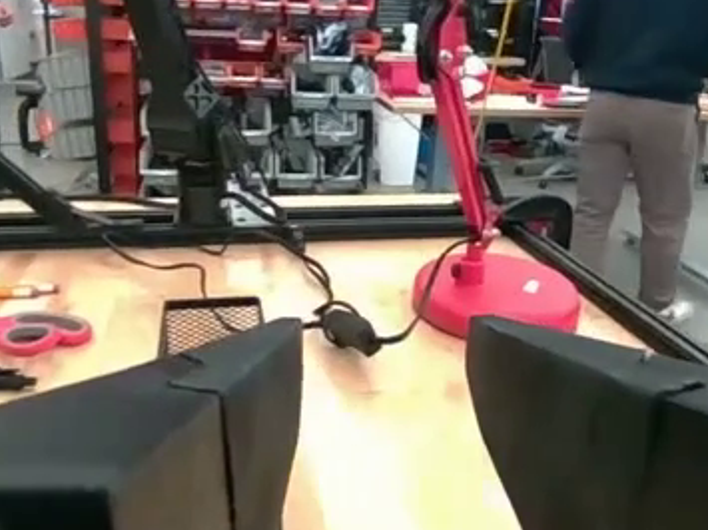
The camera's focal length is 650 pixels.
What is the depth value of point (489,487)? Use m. 0.39 m
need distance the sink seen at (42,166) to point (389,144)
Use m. I'd need a view that shows the sink, and this one doesn't.
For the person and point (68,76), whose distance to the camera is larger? point (68,76)
